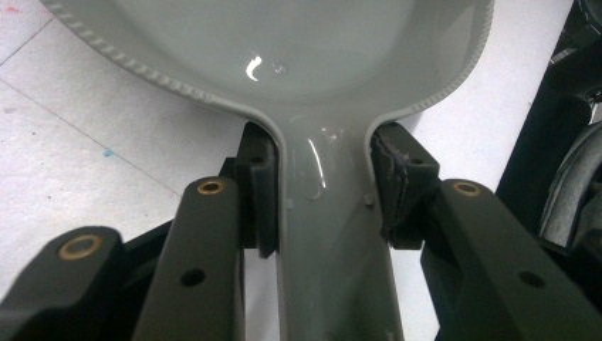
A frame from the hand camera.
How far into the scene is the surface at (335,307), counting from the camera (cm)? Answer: Approximately 7.6 cm.
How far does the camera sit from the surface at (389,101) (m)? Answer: I'd estimate 0.113 m.
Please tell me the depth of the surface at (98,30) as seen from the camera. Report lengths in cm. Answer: It's roughly 8.2 cm from the lens.
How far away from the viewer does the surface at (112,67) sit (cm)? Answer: Roughly 11.2 cm from the viewpoint.
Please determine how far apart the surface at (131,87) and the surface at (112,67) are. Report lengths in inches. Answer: About 0.4 in.
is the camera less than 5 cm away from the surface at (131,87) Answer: nope
